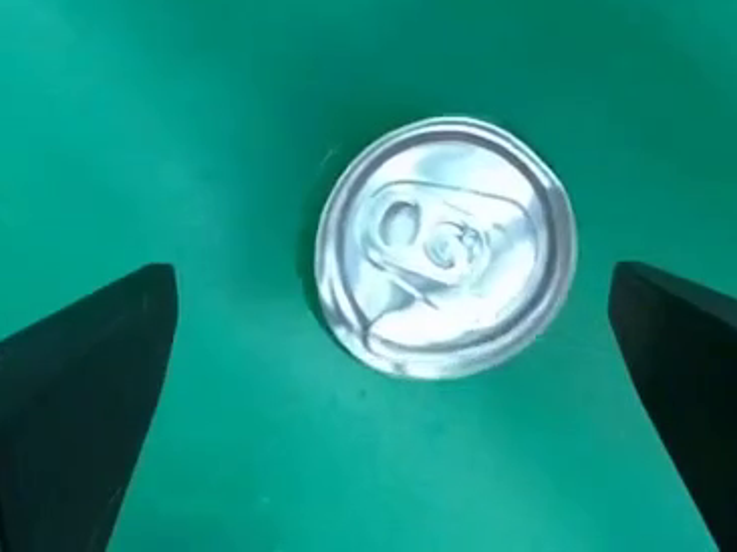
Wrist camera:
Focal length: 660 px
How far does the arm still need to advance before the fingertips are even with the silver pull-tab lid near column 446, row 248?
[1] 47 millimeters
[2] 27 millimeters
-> 2
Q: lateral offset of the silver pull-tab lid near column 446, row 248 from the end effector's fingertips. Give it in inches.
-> 0.4 inches right
